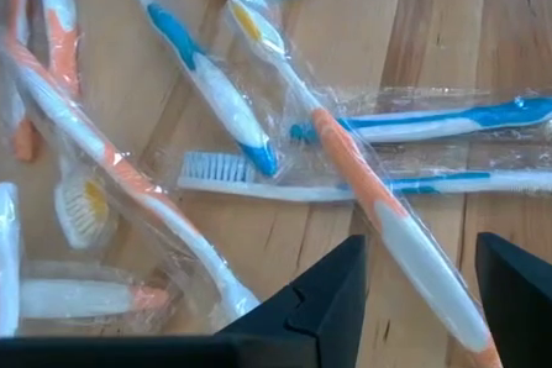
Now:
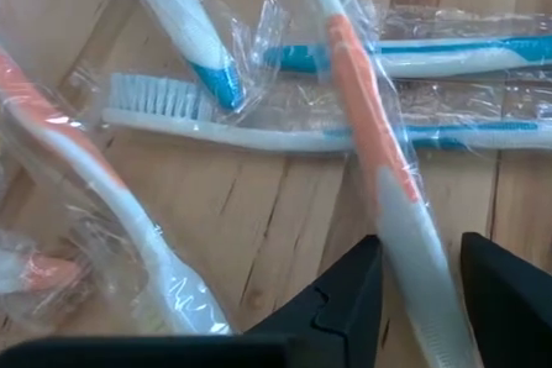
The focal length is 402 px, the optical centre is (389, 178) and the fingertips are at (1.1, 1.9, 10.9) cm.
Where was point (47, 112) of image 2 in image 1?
[146, 184]
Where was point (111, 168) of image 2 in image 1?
[188, 219]
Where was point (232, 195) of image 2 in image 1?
[272, 236]
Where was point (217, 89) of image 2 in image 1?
[261, 162]
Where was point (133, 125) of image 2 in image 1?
[200, 188]
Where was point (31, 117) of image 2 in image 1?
[134, 188]
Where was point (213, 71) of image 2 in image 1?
[255, 147]
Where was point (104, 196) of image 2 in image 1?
[185, 240]
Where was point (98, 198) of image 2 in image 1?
[181, 241]
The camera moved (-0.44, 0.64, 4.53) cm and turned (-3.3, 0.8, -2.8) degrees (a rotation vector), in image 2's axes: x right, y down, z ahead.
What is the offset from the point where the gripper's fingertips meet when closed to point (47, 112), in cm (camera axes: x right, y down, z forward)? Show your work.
Same point in image 1: (146, 184)
Lens distortion: small
Without the rotation = (146, 184) rotated by (3.3, -0.8, 2.8) degrees = (138, 149)
Parallax in x = 138 - 47 = 91 px
Pixels from centre = 138 - 389 = -251 px
Depth = (focal length * move right - pixels from centre * move ahead) / parallax = (402 * (-0.44) - (-251) * 4.53) / 91 = (-176.88 - (-1137.03)) / 91 = 960.15 / 91 = 10.6 cm
Right of the camera ≈ -9.2 cm
Down from the camera ≈ -1.8 cm
Offset = (right, down, depth) - fingertips = (-9.2, -1.8, 10.6) - (1.1, 1.9, 10.9) = (-10.3, -3.7, -0.3) cm
Between the fingers? no
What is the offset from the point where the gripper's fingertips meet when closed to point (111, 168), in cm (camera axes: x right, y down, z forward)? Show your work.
Same point in image 1: (188, 219)
Lens distortion: small
Without the rotation = (188, 219) rotated by (3.3, -0.8, 2.8) degrees = (180, 186)
Parallax in x = 180 - 111 = 69 px
Pixels from centre = 180 - 389 = -209 px
Depth = (focal length * move right - pixels from centre * move ahead) / parallax = (402 * (-0.44) - (-209) * 4.53) / 69 = (-176.88 - (-946.77)) / 69 = 769.89 / 69 = 11.2 cm
Right of the camera = (x - centre x) * depth / focal length = (111 - 389) * 11.2 / 402 = -7.7 cm
Down from the camera = (y - centre y) * depth / focal length = (168 - 178) * 11.2 / 402 = -0.3 cm
Offset = (right, down, depth) - fingertips = (-7.7, -0.3, 11.2) - (1.1, 1.9, 10.9) = (-8.8, -2.2, 0.3) cm
Between the fingers? no
